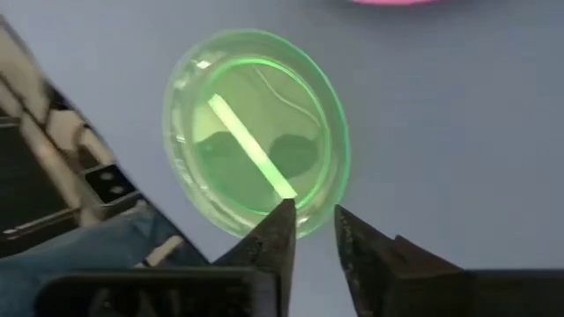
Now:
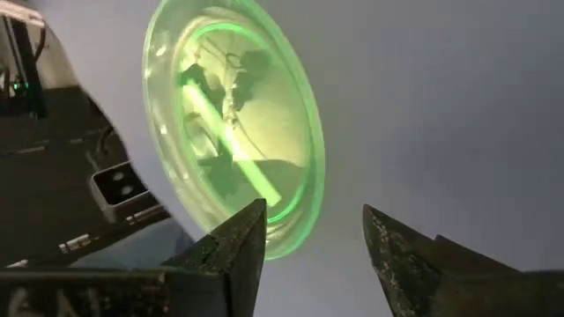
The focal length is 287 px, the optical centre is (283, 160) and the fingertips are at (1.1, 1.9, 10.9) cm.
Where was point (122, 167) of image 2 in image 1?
[109, 167]
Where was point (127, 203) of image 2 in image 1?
[121, 202]
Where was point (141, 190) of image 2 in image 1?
[130, 190]
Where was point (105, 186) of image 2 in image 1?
[96, 185]
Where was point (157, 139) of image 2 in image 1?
[170, 146]
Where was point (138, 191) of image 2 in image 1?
[128, 190]
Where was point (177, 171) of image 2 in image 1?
[194, 178]
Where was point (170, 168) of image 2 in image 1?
[185, 174]
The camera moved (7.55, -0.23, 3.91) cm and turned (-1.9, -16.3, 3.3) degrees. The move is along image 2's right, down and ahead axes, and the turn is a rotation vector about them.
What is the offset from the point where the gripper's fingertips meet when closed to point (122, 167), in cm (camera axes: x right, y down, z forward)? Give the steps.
In image 1: (109, 167)
Lens distortion: small
With the camera's turn undone = (109, 167) rotated by (1.9, 16.3, -3.3) degrees = (207, 164)
Parallax in x = 207 - 122 = 85 px
Pixels from centre = 207 - 283 = -76 px
Depth = (focal length * move right - pixels from centre * move ahead) / parallax = (287 * 7.55 - (-76) * 3.91) / 85 = (2166.85 - (-297.16)) / 85 = 2464.01 / 85 = 29.0 cm
Right of the camera = (x - centre x) * depth / focal length = (122 - 283) * 29.0 / 287 = -16.3 cm
Down from the camera = (y - centre y) * depth / focal length = (167 - 160) * 29.0 / 287 = 0.7 cm
From the fingertips = (right, down, depth) - fingertips = (-16.3, 0.7, 29.0) - (1.1, 1.9, 10.9) = (-17.4, -1.2, 18.1) cm
Would closing now pinch that exact spot? no
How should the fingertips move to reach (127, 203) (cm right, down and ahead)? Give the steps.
In image 1: (121, 202)
Lens distortion: small
With the camera's turn undone = (121, 202) rotated by (1.9, 16.3, -3.3) degrees = (218, 194)
Parallax in x = 218 - 127 = 91 px
Pixels from centre = 218 - 283 = -65 px
Depth = (focal length * move right - pixels from centre * move ahead) / parallax = (287 * 7.55 - (-65) * 3.91) / 91 = (2166.85 - (-254.15)) / 91 = 2421 / 91 = 26.6 cm
Right of the camera = (x - centre x) * depth / focal length = (127 - 283) * 26.6 / 287 = -14.5 cm
Down from the camera = (y - centre y) * depth / focal length = (203 - 160) * 26.6 / 287 = 4.0 cm
From the fingertips = (right, down, depth) - fingertips = (-14.5, 4.0, 26.6) - (1.1, 1.9, 10.9) = (-15.6, 2.1, 15.7) cm
Would closing now pinch that exact spot? no
